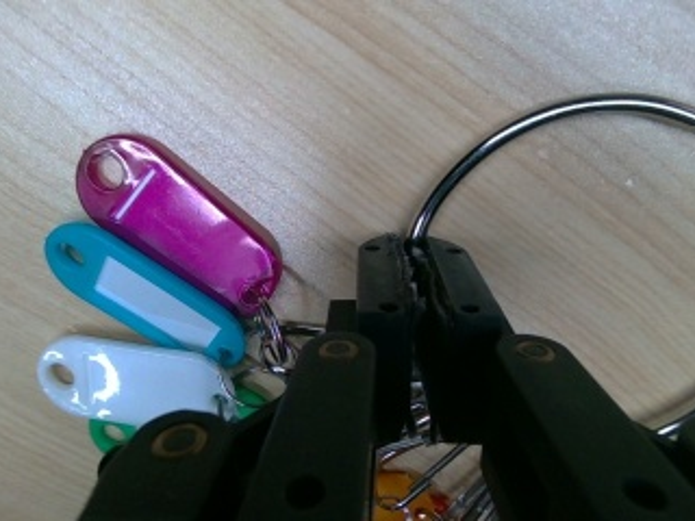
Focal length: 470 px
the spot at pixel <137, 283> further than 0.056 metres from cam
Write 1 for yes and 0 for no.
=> 1
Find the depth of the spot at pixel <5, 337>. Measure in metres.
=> Its depth is about 0.12 metres.
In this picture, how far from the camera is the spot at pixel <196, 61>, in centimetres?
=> Estimated at 9 centimetres.
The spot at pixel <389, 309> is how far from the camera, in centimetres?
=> I'd say 8 centimetres.
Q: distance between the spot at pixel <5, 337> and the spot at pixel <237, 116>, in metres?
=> My estimate is 0.08 metres.
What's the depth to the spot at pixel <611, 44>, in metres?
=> Close to 0.09 metres.
